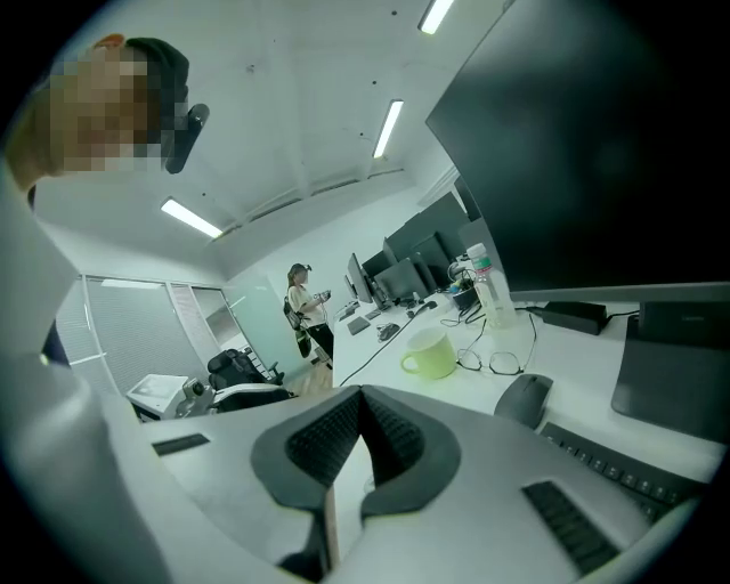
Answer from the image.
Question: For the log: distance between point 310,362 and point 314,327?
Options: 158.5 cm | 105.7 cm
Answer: 158.5 cm

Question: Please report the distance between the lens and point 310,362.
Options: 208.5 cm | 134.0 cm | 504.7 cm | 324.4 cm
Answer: 324.4 cm

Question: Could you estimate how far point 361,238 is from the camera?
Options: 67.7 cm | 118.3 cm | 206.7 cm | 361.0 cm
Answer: 361.0 cm

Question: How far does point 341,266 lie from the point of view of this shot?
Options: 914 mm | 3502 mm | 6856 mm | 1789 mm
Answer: 3502 mm

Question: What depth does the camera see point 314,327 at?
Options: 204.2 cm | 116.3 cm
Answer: 204.2 cm

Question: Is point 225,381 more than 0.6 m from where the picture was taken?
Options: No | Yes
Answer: Yes

